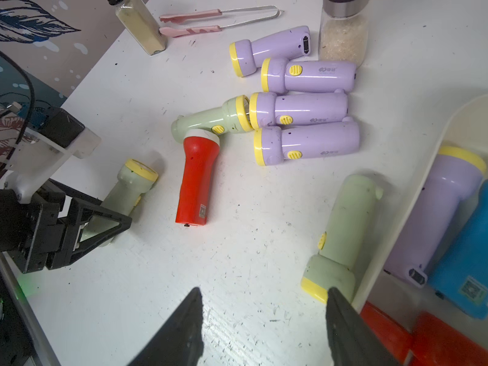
If I exchange the positions of the lilac flashlight located at <324, 140> and the red flashlight located at <202, 141>, which way does the lilac flashlight located at <324, 140> travel in this photo, right or left?
Options: left | right

left

If the lilac flashlight located at <324, 140> swapped spots with whatever lies at the centre of the frame, would the centre item head right or left?
Options: right | left

right

To push the red flashlight located at <202, 141> toward the gripper, which side of it should your hand go on, right or left, as seen from the camera?
Options: left | right

left

